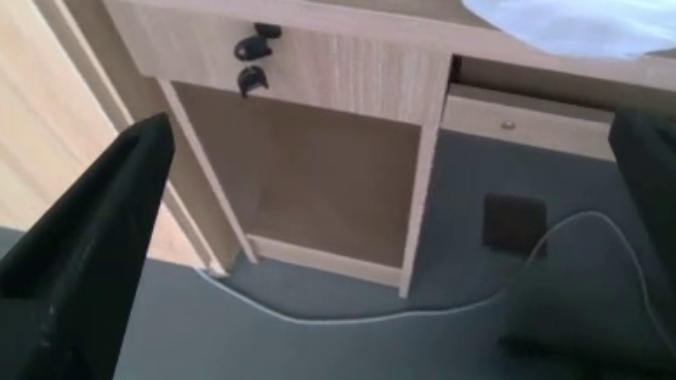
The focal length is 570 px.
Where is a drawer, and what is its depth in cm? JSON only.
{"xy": [349, 74], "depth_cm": 48.2}
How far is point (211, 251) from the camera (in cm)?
95.4
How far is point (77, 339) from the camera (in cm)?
8.5
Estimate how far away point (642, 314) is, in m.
0.99
